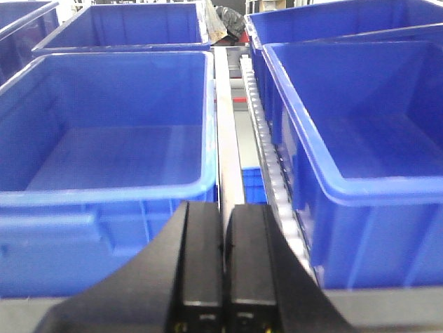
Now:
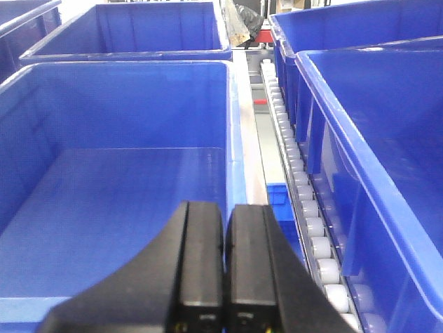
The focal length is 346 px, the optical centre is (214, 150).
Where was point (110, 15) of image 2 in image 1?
[104, 15]
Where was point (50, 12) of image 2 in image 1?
[49, 13]
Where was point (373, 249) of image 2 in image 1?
[308, 182]
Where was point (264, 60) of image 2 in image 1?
[243, 56]
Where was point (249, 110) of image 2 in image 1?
[227, 97]
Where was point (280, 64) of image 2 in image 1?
[253, 57]
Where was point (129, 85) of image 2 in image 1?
[125, 72]
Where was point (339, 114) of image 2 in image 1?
[289, 89]
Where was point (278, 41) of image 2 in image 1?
[251, 36]
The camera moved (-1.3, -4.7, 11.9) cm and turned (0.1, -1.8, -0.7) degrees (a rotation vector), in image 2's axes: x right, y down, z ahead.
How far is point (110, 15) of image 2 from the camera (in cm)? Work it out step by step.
In image 1: (104, 15)
Lens distortion: small
Corrected for the turn = (104, 15) rotated by (-0.1, 1.8, 0.7) degrees = (118, 16)
Shift in x = 118 - 110 = 8 px, too small to triangulate
Depth ≈ 98.7 cm
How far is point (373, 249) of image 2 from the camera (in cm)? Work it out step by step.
In image 1: (308, 182)
Lens distortion: small
Corrected for the turn = (308, 182) rotated by (-0.1, 1.8, 0.7) degrees = (319, 184)
Shift in y = 184 - 249 = -65 px
Pixels from centre = 184 - 150 = 34 px
Depth = (focal length × move down - pixels from centre × move ahead) / shift = (346 × (-4.7) - 34 × 11.9) / (-65) = (-1626.2 - 404.6) / (-65) = -2030.8 / (-65) = 31.2 cm
